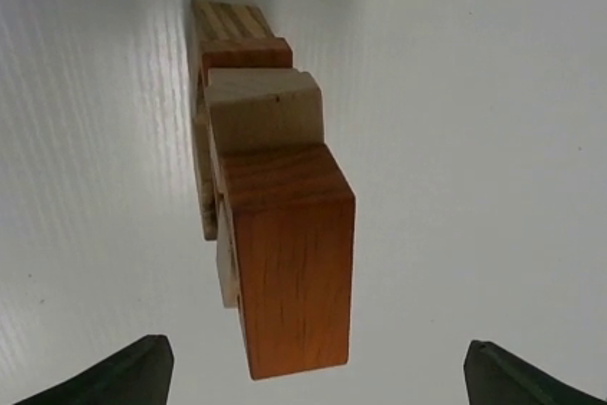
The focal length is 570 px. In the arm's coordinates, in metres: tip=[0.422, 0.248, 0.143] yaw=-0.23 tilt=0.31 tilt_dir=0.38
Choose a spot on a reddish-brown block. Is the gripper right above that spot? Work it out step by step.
Reddish-brown block: at (293, 262)
Going straight down, the gripper lands at: (305, 325)
Offset right in the picture: about -0.002 m
Offset up in the picture: about 0.022 m
Picture right, in the arm's axes = (cos(yaw), sin(yaw)) = (cos(-0.23), sin(-0.23)) = (0.974, -0.228)
Picture up, in the arm's axes = (-sin(yaw), cos(yaw)) = (0.228, 0.974)
Move = offset right * picture right + offset up * picture up = -0.002 * (0.974, -0.228) + 0.022 * (0.228, 0.974) = (0.003, 0.022) m
Target = tip + move = (0.422, 0.248) + (0.003, 0.022) = (0.425, 0.270) m
Length of the move = sqrt(0.003^2 + 0.022^2) = 0.022 m
Lined up (within 0.02 m)? 0.022 >= 0.02, so no
